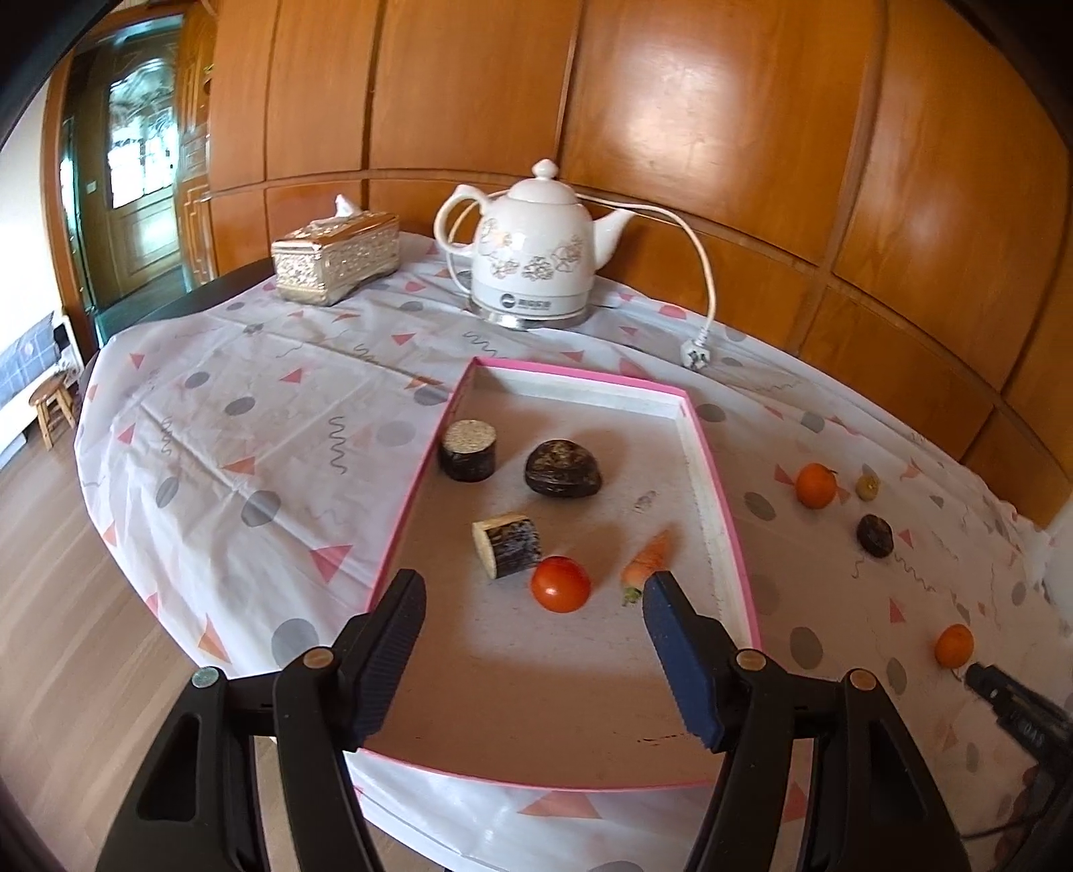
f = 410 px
(1) Does the white ceramic electric kettle fall short of being as far from the camera as the large dark-brown wrinkled round fruit near (560, 467)?
Solution: No.
(2) If the ornate silver-toned tissue box near (322, 258) were slid straight up to the top edge of the photo, would it still be in the left half?
Solution: Yes.
(3) A robot must reject the incorrect claim about distance to the camera. Which does it reject: the white ceramic electric kettle is nearer or the large dark-brown wrinkled round fruit near (560, 467) is nearer?
Solution: The white ceramic electric kettle is nearer.
(4) To reach the ornate silver-toned tissue box near (322, 258) from the image centre, should the gripper move away from or towards the image's left edge?
Solution: Towards.
